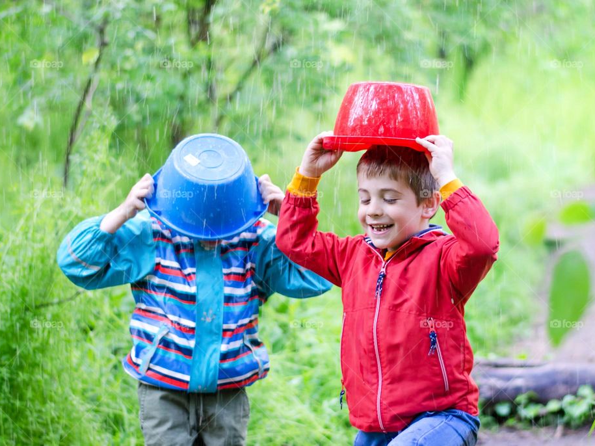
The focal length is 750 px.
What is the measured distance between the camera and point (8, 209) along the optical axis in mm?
4437

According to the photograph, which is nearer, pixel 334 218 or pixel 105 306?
pixel 105 306

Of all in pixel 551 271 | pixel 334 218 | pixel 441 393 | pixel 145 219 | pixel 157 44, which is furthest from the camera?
pixel 334 218

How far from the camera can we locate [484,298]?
6445mm

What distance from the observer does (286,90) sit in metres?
5.26

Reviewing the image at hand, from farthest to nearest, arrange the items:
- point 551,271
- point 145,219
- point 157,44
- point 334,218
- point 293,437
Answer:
point 334,218 > point 157,44 > point 293,437 > point 145,219 > point 551,271

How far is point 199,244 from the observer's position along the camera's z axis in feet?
9.62

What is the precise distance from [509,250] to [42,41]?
4351 millimetres

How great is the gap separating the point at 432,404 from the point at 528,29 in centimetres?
761

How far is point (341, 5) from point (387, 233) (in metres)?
3.14

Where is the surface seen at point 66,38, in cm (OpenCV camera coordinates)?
(-152, -122, 491)

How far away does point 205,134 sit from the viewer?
2965mm

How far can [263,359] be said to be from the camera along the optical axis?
2978mm

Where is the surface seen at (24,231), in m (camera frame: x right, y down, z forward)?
(-1.35, 0.04, 3.68)

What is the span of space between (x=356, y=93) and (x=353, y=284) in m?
0.68

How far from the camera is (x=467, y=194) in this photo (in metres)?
2.32

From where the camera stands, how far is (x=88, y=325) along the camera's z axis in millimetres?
4014

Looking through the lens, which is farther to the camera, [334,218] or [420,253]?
[334,218]

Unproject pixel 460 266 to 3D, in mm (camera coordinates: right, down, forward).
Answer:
(516, 139, 2372)

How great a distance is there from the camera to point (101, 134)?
3.99 metres

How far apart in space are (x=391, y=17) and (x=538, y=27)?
422 centimetres

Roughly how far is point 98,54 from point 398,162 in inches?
114

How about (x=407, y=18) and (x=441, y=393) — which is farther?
(x=407, y=18)
